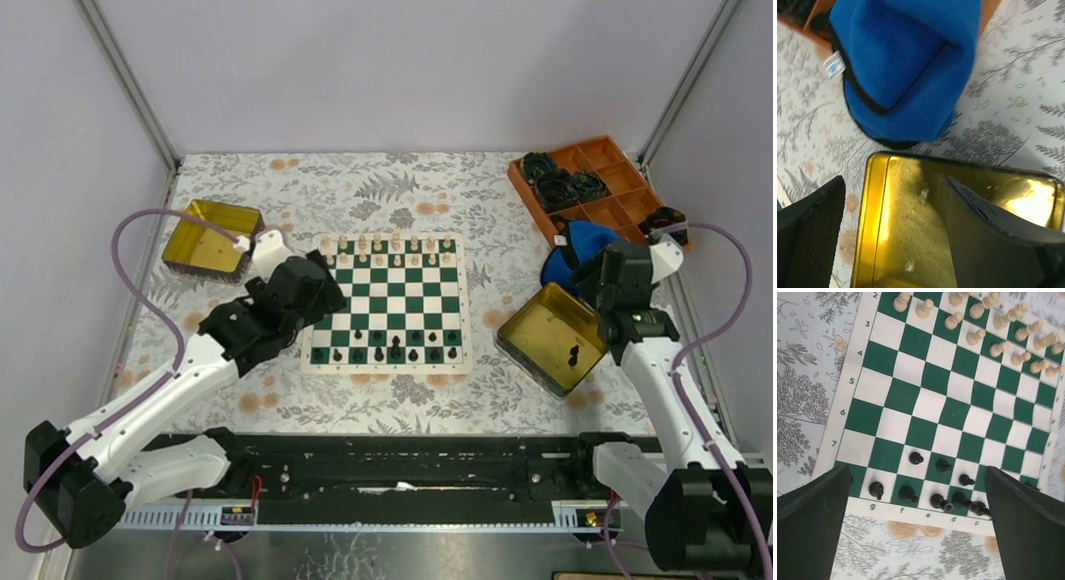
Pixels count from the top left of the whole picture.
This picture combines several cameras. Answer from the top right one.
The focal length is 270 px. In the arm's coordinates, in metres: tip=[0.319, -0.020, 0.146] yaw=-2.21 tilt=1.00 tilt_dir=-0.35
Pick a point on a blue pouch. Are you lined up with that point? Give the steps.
Blue pouch: pixel (902, 61)
Where the gripper would land if it went straight down: (950, 174)
Offset right in the picture ~ -0.014 m
Offset up in the picture ~ 0.091 m
Picture right, in the arm's axes = (cos(yaw), sin(yaw)) = (cos(-2.21), sin(-2.21)) = (-0.597, -0.803)
Picture up, in the arm's axes = (-sin(yaw), cos(yaw)) = (0.803, -0.597)
Move = offset right * picture right + offset up * picture up = -0.014 * (-0.597, -0.803) + 0.091 * (0.803, -0.597) = (0.081, -0.043) m
Goal = tip + move = (0.319, -0.020) + (0.081, -0.043) = (0.400, -0.063) m
Length of the move = sqrt(0.081**2 + (-0.043)**2) = 0.092 m
Lined up (within 0.02 m)? 0.092 >= 0.02, so no
